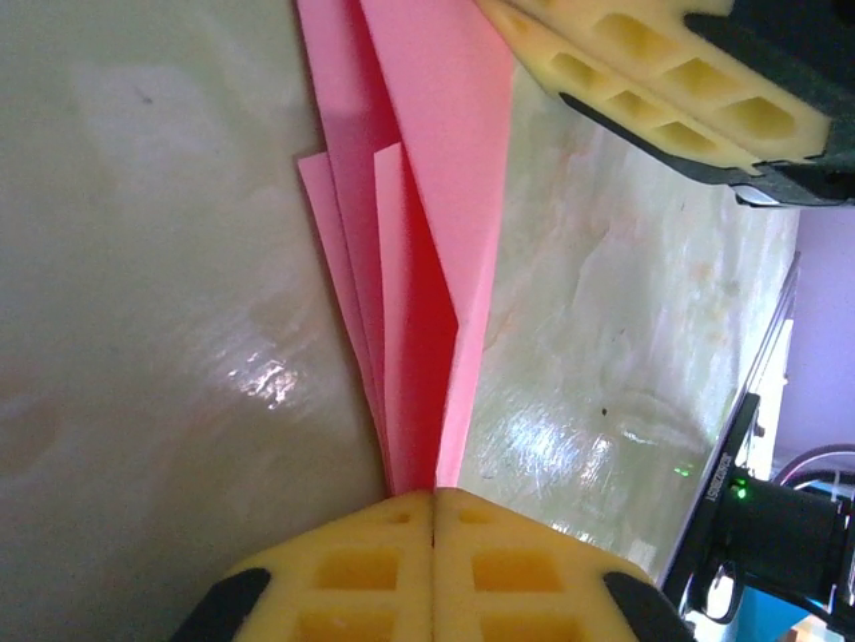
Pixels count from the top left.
What do the fingertips have to move, sideways, up/down and forward/back, to reach the paper at column 410, row 76?
A: left: 4 millimeters, up: 66 millimeters, forward: 16 millimeters B: left: 4 millimeters, down: 66 millimeters, forward: 16 millimeters
Answer:
A
